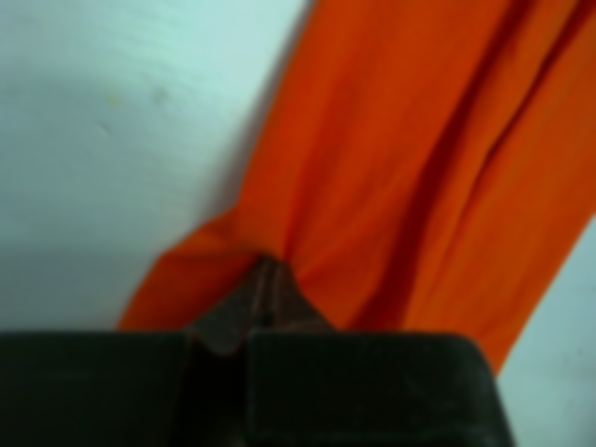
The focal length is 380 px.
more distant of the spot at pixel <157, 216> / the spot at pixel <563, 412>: spot at pixel <563, 412>
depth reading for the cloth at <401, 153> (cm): 15.3
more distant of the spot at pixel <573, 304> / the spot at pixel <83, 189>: spot at pixel <573, 304>
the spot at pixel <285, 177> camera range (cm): 13.5
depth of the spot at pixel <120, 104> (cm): 11.0
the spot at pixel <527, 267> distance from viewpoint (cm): 21.9
